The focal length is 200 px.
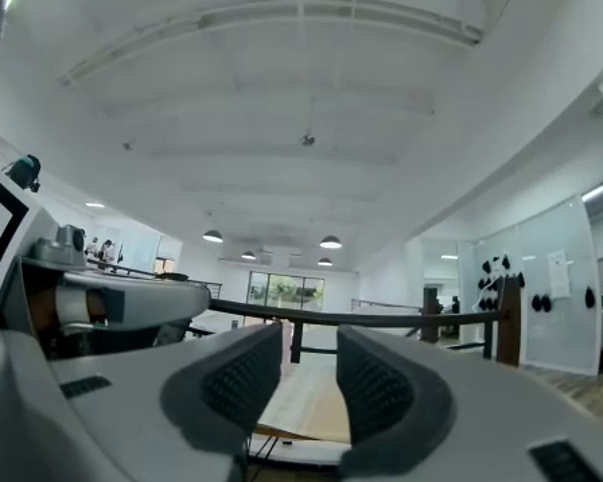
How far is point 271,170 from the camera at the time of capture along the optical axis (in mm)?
4360

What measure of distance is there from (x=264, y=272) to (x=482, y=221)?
6.63 meters

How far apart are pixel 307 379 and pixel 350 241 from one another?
663.1cm

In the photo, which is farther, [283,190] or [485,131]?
[283,190]

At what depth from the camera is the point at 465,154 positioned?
1660mm

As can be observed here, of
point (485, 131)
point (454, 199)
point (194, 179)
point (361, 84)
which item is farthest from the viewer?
point (194, 179)

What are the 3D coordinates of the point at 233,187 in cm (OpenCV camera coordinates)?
(-181.0, -138.8, 510.7)

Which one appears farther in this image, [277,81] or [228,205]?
[228,205]

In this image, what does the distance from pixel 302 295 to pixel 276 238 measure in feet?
7.12

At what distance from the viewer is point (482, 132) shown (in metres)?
1.35

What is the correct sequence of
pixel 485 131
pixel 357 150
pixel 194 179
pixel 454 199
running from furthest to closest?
1. pixel 194 179
2. pixel 357 150
3. pixel 454 199
4. pixel 485 131

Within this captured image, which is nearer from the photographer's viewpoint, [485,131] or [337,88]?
[485,131]

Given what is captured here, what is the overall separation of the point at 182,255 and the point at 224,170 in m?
3.42

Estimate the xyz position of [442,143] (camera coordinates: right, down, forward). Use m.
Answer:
(1.806, -1.238, 2.079)

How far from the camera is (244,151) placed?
3.84 meters

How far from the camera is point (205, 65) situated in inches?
81.21

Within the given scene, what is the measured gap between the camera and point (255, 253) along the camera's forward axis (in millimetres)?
7278

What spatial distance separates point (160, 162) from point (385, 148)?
5165mm

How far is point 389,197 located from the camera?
421.0cm

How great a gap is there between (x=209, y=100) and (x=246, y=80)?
2.565 ft

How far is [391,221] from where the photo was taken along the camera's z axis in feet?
13.35

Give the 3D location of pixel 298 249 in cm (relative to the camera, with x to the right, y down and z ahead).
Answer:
(-11.9, 31.2, 708.8)

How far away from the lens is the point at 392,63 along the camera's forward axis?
1.80m
